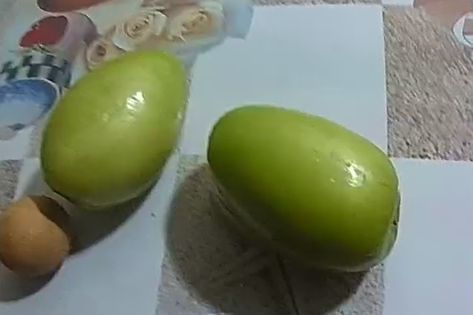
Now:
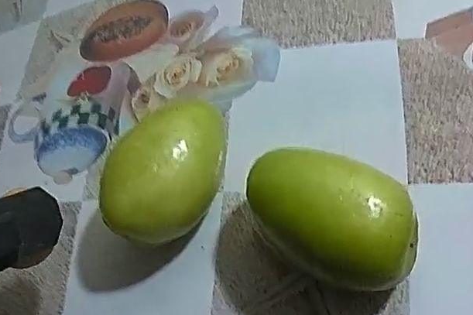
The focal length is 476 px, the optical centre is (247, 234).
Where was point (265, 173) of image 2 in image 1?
[230, 130]
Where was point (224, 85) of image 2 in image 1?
[190, 40]
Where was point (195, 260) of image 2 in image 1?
[144, 228]
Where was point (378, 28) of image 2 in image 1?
out of view
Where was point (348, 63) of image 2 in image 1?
[328, 24]
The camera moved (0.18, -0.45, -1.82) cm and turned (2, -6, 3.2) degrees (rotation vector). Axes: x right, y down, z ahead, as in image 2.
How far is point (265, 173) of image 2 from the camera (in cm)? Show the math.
Match in image 1: (230, 130)
Lens distortion: small
Corrected for the turn = (230, 130) rotated by (-2, 6, -3.2) degrees = (275, 147)
Shift in y = 147 − 173 = -26 px
Pixels from centre = 147 − 234 = -87 px
Depth = (focal length × move down − pixels from centre × move ahead) / shift = (476 × (-0.45) − (-87) × (-1.82)) / (-26) = (-214.2 − 158.34) / (-26) = -372.54 / (-26) = 14.3 cm
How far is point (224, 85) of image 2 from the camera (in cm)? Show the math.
Match in image 1: (190, 40)
Lens distortion: too large to triangulate
Depth ≈ 18.7 cm
